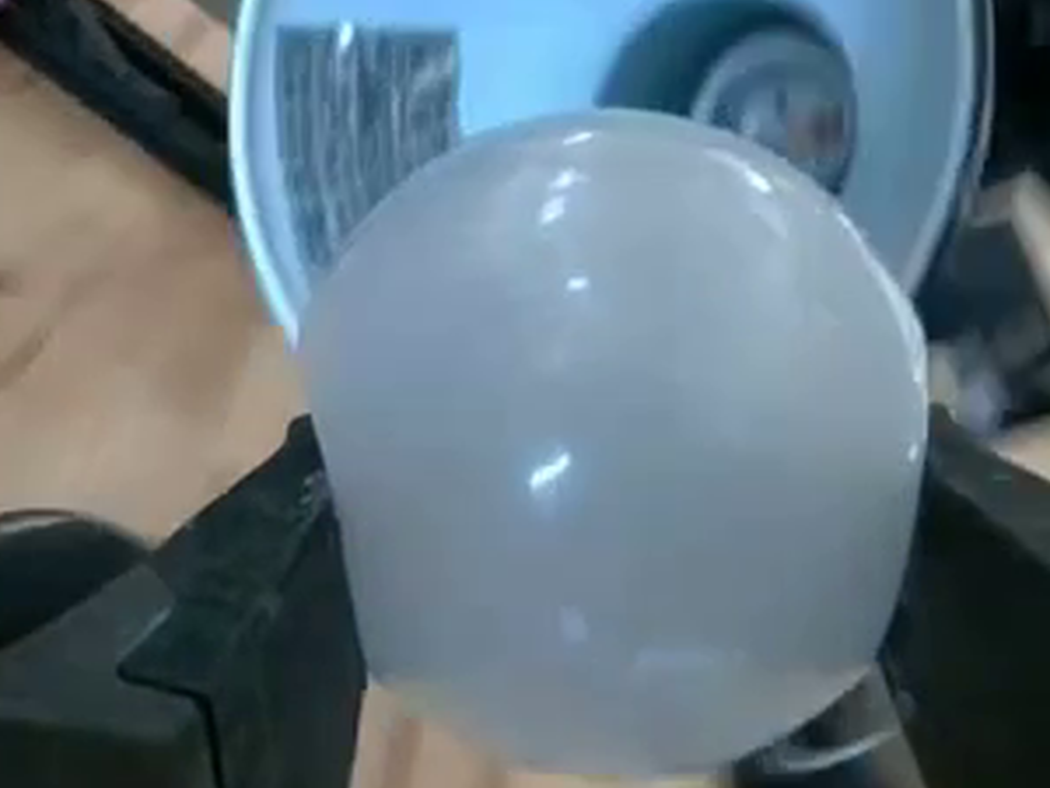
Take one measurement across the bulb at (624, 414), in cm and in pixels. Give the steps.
Physical span ≈ 5.3 cm
Edges: (561, 120), (701, 767)
Apparent span = √((701 − 561)² + (767 − 120)²) = 662 px
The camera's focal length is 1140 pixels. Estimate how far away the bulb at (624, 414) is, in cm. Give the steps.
Depth = focal length × physical span ÷ apparent span = 1140 × 5.3 ÷ 662 = 9.1 cm
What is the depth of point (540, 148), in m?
0.092
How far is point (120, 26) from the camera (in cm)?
64.2
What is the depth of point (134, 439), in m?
0.477
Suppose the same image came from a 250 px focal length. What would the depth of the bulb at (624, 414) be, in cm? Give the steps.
Depth = focal length × physical span ÷ apparent span = 250 × 5.3 ÷ 662 = 2.0 cm
